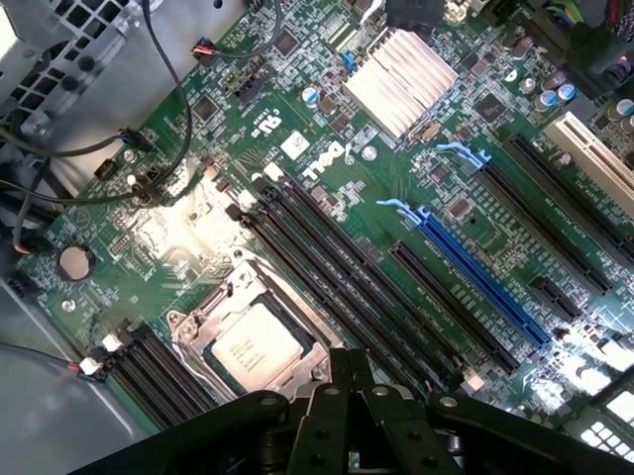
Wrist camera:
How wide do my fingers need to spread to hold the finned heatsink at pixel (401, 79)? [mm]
About 44 mm.
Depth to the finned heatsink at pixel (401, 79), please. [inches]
7.8 in, roughly.
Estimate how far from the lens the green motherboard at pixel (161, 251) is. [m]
Approximately 0.229 m.
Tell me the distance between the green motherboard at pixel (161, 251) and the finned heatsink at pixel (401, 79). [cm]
16.4 cm or so.
